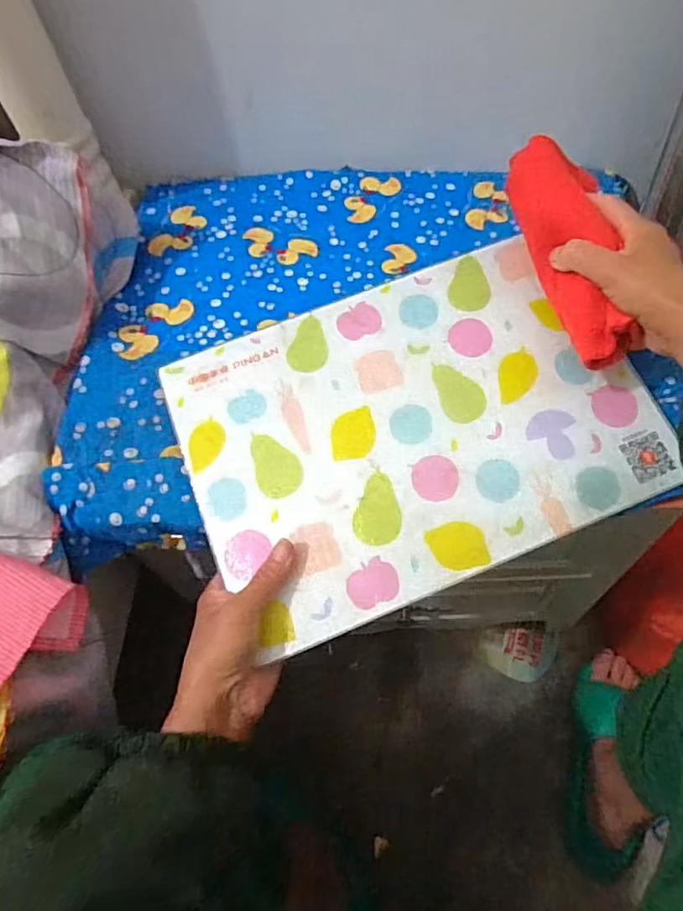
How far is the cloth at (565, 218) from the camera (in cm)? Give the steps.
Endpoints: (534, 135), (620, 360)
Actual size ≈ 17.6 cm
Apparent size = √((620 - 534)² + (360 - 135)²) = 241 px
Focal length ≈ 560 px
Depth = focal length · actual size / apparent size = 560 · 17.6 / 241 = 40.9 cm
